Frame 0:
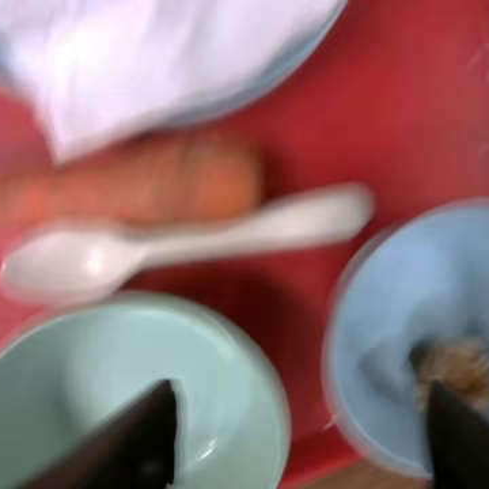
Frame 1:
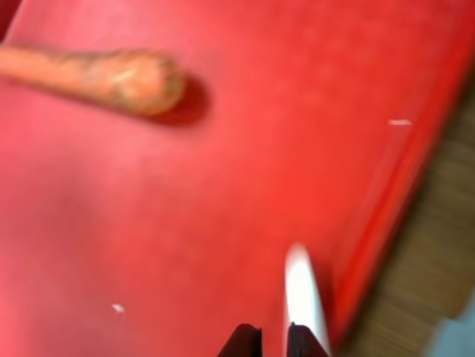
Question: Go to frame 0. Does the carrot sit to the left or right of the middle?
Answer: left

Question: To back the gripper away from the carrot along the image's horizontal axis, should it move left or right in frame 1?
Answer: right

